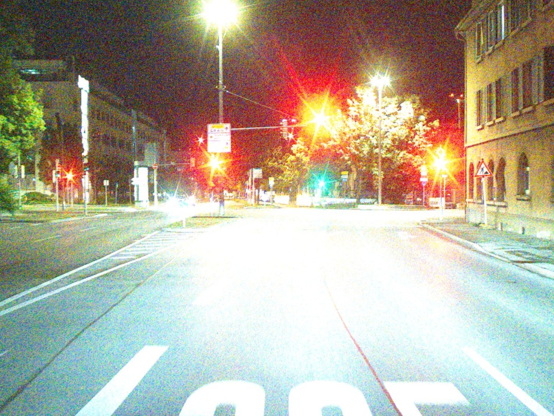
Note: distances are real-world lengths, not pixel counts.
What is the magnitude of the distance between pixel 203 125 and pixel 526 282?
3364 cm

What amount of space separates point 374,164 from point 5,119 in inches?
1519

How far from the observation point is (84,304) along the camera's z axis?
31.7 feet

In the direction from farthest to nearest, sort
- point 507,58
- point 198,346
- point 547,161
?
point 507,58
point 547,161
point 198,346

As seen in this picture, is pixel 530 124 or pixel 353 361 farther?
pixel 530 124

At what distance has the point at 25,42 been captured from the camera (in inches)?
1798

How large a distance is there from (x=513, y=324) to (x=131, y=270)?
26.7 feet

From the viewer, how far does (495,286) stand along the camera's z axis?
12.3 meters

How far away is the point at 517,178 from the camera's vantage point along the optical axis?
89.7 feet

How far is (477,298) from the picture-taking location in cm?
1087

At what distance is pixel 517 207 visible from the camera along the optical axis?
27.4 m

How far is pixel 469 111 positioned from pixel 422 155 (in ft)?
138

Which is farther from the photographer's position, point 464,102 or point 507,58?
point 464,102

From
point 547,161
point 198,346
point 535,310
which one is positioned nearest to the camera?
point 198,346

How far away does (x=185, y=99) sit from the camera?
44595 mm

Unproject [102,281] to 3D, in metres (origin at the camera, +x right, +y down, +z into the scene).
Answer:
(-3.06, 1.23, 12.19)

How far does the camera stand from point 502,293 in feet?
38.0

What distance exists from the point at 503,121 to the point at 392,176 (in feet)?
152

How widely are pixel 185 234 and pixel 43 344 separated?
749 inches

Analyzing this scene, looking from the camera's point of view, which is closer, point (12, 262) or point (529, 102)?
point (12, 262)

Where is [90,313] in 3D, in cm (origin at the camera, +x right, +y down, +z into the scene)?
(-241, 130, 899)

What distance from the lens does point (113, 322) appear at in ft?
27.3

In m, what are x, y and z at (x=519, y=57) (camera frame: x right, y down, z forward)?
(9.50, -5.64, 26.94)
